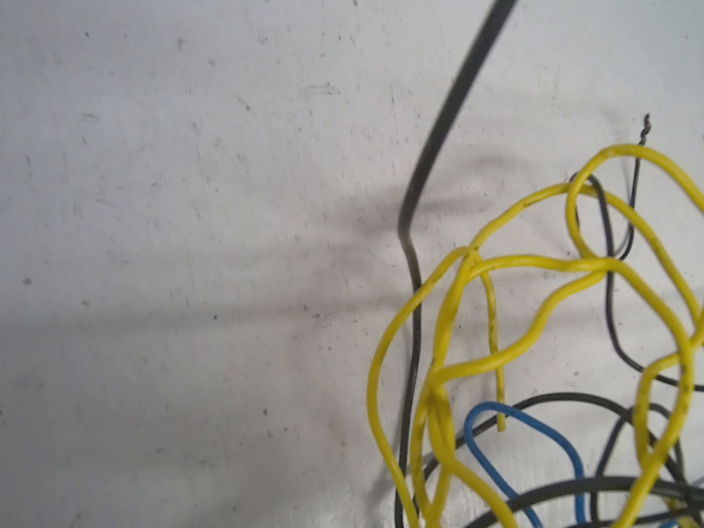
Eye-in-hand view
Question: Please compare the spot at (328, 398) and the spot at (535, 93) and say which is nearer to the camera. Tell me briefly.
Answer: The nearer one is the spot at (328, 398).

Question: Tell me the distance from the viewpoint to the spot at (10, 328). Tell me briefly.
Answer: Estimated at 10.7 cm.

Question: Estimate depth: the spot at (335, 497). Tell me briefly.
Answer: Estimated at 12.1 cm.

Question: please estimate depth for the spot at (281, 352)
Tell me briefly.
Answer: Its depth is about 12.4 cm.

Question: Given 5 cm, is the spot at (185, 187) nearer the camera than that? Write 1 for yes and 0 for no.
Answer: 0

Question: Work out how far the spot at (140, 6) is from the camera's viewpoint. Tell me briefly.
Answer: Looks like 13.0 cm.

